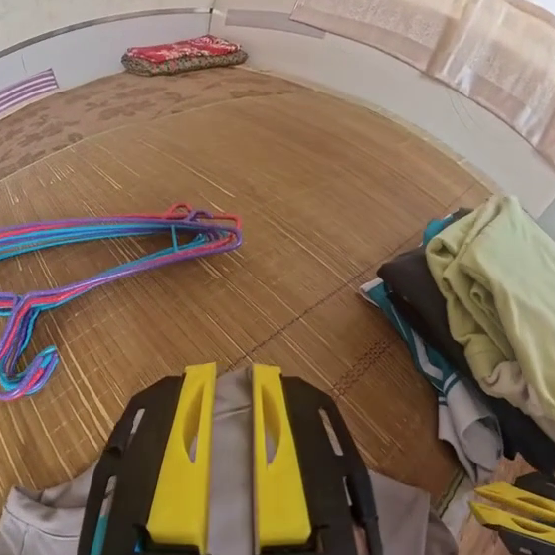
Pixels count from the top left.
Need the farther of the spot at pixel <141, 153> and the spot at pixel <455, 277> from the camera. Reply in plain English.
I'd go with the spot at pixel <141, 153>.
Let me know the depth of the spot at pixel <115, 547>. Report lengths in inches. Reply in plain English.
Estimated at 1.4 inches.
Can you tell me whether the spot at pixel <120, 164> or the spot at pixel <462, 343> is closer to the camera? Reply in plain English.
That's the spot at pixel <462, 343>.
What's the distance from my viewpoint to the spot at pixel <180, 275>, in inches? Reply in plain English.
It's about 14.3 inches away.
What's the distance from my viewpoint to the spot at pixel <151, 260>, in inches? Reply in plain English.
That's 12.1 inches.
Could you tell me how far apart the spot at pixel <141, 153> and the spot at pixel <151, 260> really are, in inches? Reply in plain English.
Estimated: 16.7 inches.
